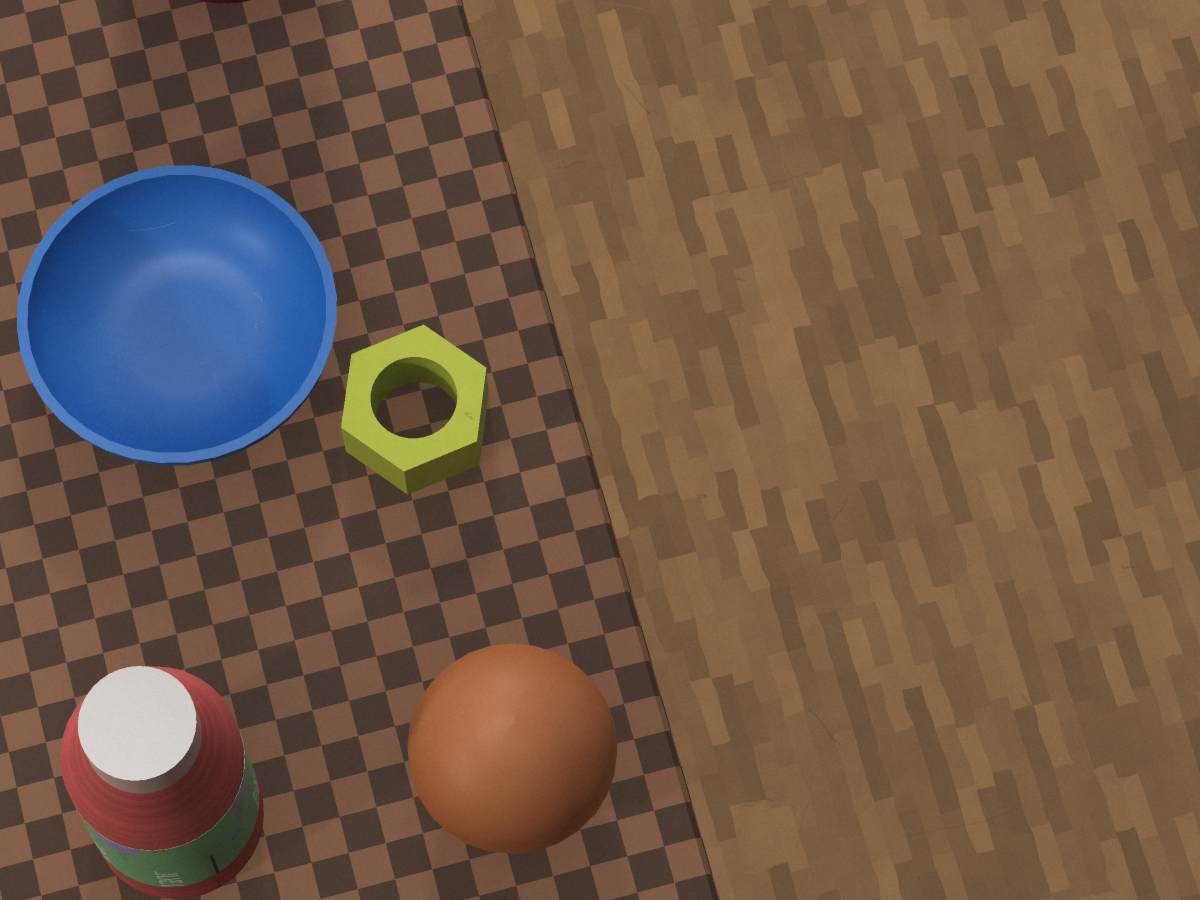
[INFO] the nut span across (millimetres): 40
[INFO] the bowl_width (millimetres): 90
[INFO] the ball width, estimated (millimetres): 55
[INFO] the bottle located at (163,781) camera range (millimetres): 964
